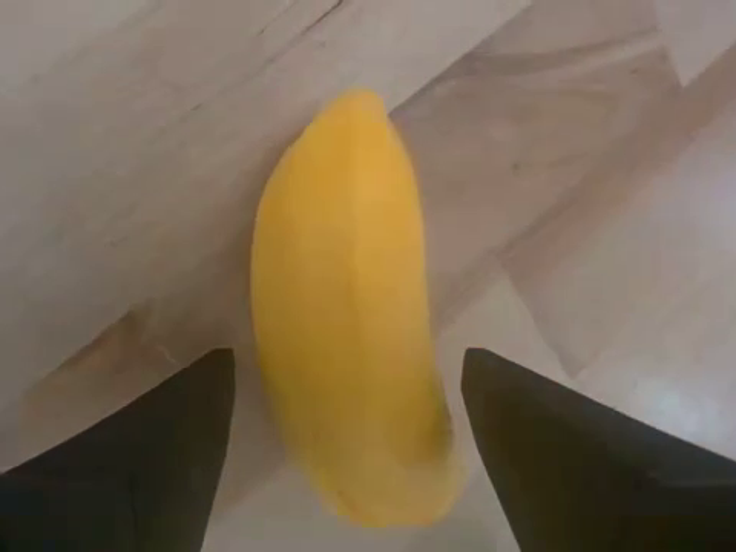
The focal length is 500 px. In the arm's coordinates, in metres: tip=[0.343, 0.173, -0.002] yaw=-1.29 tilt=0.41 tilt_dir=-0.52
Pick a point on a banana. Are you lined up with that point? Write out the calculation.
Banana: pixel (350, 307)
Where the gripper would land: (356, 363)
Gap right in the picture ≈ -0.010 m
Gap up in the picture ≈ 0.015 m
Picture right, in the arm's axes = (cos(yaw), sin(yaw)) = (cos(-1.29), sin(-1.29)) = (0.277, -0.961)
Picture up, in the arm's axes = (-sin(yaw), cos(yaw)) = (0.961, 0.277)
Move = gap right * picture right + gap up * picture up = -0.010 * (0.277, -0.961) + 0.015 * (0.961, 0.277) = (0.012, 0.014) m
New position = tip + move = (0.343, 0.173) + (0.012, 0.014) = (0.355, 0.187) m
Length of the move = sqrt(0.012^2 + 0.014^2) = 0.018 m
Lined up (within 0.02 m)? 0.018 < 0.02, so yes
